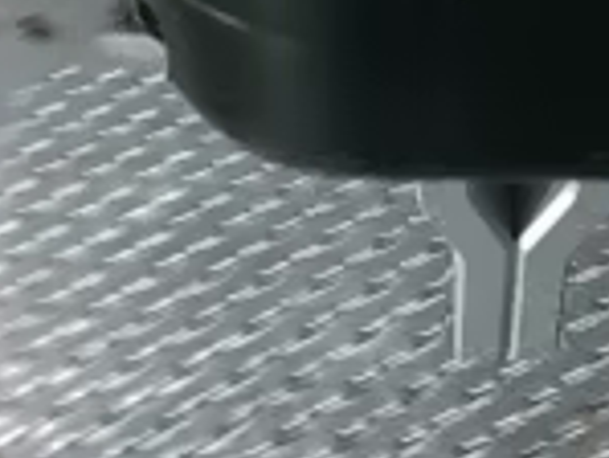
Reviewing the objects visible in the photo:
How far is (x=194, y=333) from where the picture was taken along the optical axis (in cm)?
43.8

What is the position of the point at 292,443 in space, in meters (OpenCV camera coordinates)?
(-0.004, 0.070, 0.404)

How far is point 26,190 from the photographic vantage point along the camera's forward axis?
0.493 meters

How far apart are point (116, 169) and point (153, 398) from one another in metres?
0.105

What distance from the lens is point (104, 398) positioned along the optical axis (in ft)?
1.408

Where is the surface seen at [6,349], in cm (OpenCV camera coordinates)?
(-10.5, 4.3, 45.0)

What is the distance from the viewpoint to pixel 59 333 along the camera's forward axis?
449 millimetres

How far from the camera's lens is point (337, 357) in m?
0.420

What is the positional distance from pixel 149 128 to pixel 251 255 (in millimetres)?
79

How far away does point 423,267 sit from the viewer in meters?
0.434

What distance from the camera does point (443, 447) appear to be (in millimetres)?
391

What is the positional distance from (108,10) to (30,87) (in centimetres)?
4.7

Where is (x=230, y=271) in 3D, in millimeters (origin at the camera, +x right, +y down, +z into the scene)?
(-26, 16, 451)

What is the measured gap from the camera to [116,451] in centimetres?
41.6

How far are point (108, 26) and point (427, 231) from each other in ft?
0.577

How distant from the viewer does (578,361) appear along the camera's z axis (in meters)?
0.399
